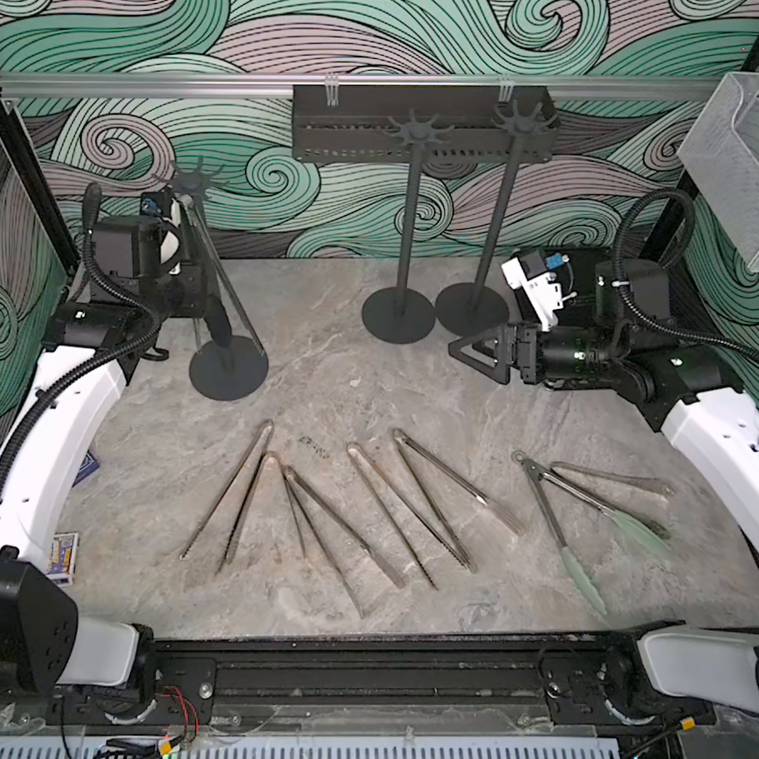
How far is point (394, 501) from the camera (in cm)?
91.6
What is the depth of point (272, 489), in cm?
92.9
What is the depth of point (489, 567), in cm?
85.0
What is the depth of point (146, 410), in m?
1.016
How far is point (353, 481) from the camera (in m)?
0.934
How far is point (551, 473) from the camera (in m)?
0.932
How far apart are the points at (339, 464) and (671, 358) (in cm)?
53.8
